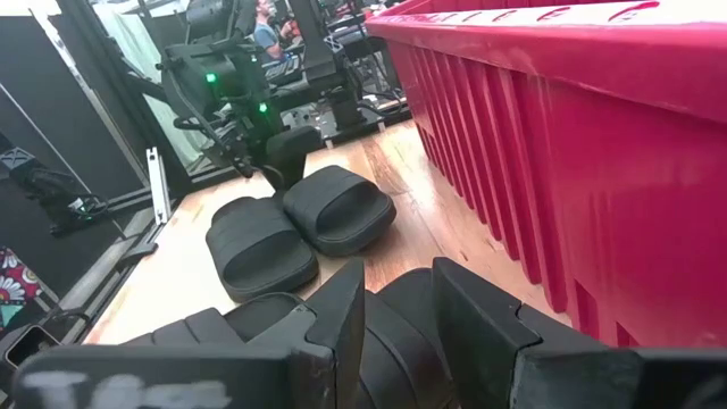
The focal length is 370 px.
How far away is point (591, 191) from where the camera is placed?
0.492ft

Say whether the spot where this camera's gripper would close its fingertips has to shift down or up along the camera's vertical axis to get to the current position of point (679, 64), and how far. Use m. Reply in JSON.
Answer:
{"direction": "up", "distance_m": 0.049}

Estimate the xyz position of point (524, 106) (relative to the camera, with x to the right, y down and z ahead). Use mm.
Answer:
(76, -48, 175)

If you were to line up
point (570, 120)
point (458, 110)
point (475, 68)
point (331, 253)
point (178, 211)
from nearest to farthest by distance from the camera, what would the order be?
point (570, 120) → point (475, 68) → point (458, 110) → point (331, 253) → point (178, 211)

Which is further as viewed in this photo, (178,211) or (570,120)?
(178,211)

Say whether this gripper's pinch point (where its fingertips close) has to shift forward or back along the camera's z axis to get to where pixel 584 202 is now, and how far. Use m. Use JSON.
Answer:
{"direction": "forward", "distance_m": 0.050}

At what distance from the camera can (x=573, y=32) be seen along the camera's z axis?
0.347 feet

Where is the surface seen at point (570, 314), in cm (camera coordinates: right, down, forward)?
(13.0, 6.8, 23.2)

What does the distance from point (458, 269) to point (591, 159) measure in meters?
0.085

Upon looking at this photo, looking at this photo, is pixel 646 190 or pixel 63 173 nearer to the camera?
pixel 646 190

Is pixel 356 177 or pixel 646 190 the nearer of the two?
pixel 646 190

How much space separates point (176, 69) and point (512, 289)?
40.5 cm

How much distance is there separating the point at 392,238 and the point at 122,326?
0.314 metres

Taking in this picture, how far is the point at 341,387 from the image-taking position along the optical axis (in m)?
0.066

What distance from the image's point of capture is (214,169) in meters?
0.770

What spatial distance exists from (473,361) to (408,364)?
143 mm

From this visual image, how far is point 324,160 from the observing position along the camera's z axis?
67.5 centimetres

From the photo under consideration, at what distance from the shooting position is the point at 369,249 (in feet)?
1.295

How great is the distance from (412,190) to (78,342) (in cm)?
42.1

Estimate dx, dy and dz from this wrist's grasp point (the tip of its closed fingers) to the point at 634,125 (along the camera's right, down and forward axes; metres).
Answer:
(0.071, -0.043, 0.002)

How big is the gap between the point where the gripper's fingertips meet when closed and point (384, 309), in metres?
0.152

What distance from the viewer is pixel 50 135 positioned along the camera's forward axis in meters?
2.540

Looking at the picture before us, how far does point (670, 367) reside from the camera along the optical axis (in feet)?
0.116

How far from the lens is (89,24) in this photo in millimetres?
580

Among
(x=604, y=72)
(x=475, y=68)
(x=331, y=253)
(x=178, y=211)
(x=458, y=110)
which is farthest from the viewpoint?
(x=178, y=211)

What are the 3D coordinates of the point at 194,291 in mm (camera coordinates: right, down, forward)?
(-196, 98, 422)

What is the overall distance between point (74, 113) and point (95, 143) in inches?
9.93
